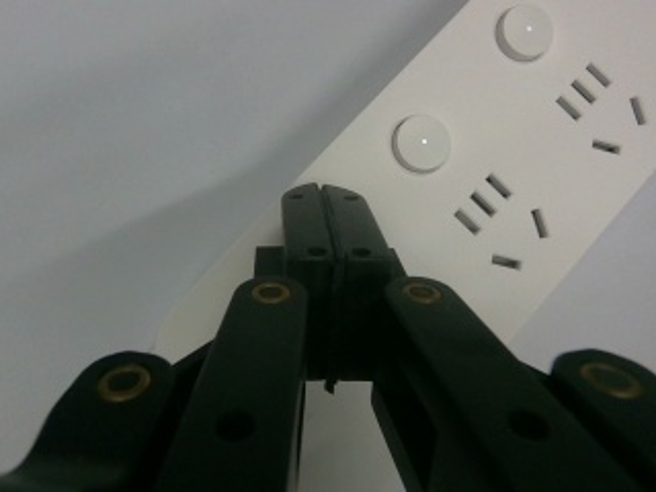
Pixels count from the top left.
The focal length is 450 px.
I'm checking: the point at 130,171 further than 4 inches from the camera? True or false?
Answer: True
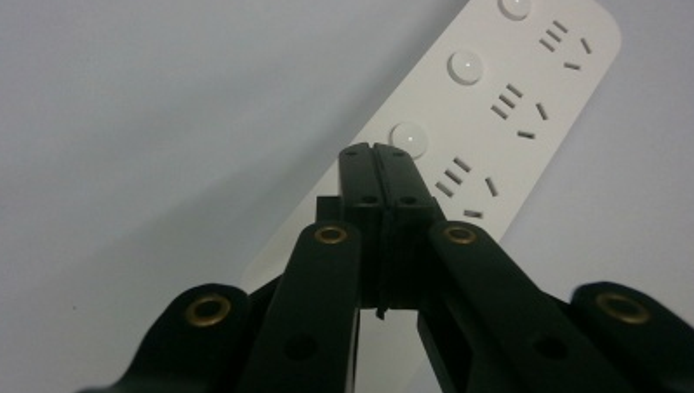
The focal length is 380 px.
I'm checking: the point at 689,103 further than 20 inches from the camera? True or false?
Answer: False
